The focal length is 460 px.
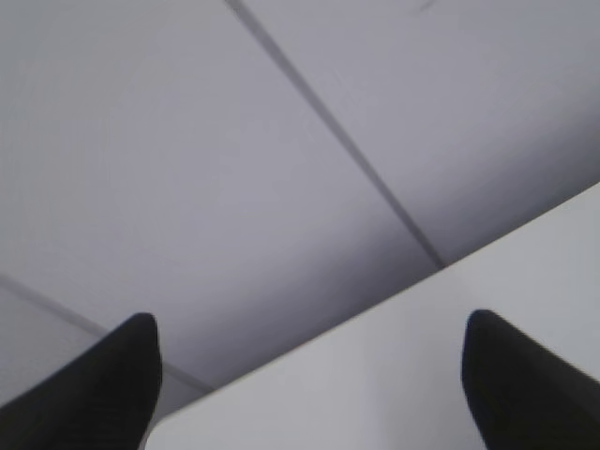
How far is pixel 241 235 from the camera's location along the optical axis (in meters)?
0.536

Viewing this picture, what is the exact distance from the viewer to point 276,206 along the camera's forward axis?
1.710 feet

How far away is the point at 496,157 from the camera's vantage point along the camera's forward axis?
1.766 ft

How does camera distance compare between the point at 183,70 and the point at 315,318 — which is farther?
the point at 315,318

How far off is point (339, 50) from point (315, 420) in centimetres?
35.4

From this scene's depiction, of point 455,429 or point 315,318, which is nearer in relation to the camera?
point 455,429

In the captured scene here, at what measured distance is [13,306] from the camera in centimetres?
52.5

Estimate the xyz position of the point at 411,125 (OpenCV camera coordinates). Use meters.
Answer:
(0.117, -0.089, 0.487)

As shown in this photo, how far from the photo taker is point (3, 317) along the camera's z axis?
1.736ft

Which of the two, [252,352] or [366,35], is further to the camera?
[252,352]

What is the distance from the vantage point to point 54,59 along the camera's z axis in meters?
0.389

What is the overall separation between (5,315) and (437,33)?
0.550 metres

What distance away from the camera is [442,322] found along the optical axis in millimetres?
444

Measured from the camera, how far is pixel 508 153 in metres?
0.537

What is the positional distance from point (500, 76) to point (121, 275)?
18.17 inches

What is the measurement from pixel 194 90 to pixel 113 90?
69 millimetres

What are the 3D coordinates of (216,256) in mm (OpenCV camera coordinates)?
(-100, 55, 547)

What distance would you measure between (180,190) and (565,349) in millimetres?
377

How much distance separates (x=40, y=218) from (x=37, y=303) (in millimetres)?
121

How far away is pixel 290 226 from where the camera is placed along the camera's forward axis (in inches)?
21.38

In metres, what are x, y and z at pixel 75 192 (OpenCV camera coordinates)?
(-0.223, -0.017, 0.460)
